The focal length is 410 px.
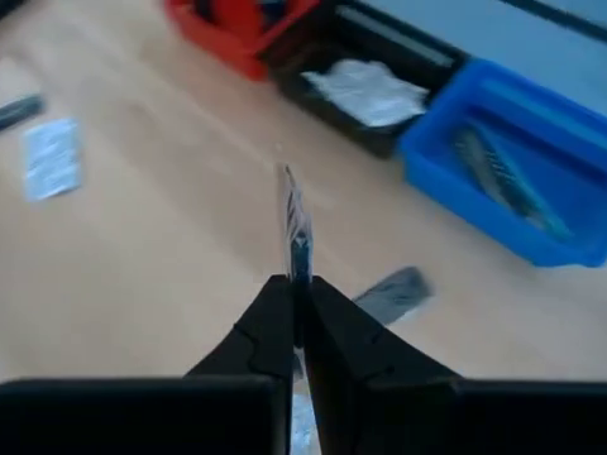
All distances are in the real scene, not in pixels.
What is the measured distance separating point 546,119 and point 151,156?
346 mm

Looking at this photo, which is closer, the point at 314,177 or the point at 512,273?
the point at 512,273

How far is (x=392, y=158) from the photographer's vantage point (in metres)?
0.381

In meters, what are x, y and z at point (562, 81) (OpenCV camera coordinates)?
(0.242, -0.138, 0.411)

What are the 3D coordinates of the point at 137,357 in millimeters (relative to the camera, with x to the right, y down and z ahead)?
(-133, 104, 316)

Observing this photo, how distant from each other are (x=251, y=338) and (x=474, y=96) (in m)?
0.366

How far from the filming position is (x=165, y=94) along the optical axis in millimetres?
418

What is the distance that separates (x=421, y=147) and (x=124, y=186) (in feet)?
0.883

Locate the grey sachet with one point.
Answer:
(294, 258)

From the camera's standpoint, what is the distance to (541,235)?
0.296 metres

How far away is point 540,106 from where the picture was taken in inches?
13.53

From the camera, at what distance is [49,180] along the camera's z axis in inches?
14.90

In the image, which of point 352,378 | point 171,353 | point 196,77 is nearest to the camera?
point 352,378

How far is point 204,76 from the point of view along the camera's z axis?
42.5cm

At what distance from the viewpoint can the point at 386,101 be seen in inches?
15.03

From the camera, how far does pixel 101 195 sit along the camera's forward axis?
373 millimetres

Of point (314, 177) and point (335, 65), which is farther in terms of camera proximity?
point (335, 65)

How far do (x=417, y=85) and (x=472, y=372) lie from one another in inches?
10.10
